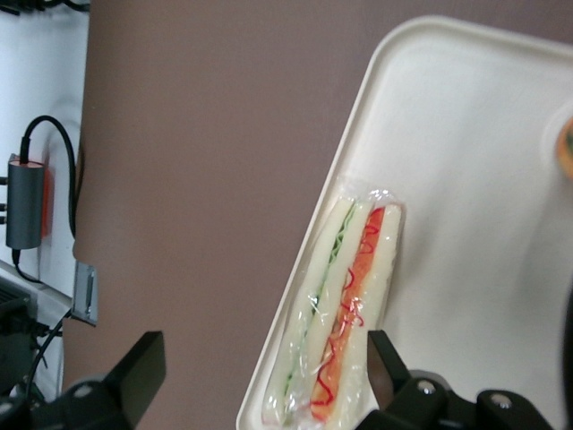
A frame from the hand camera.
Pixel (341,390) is 2 inches above the table.
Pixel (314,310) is 1 inch above the table.
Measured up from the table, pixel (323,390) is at 2 inches.
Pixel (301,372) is 2 inches above the table.
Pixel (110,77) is 0 inches above the table.
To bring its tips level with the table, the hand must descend 5 inches.
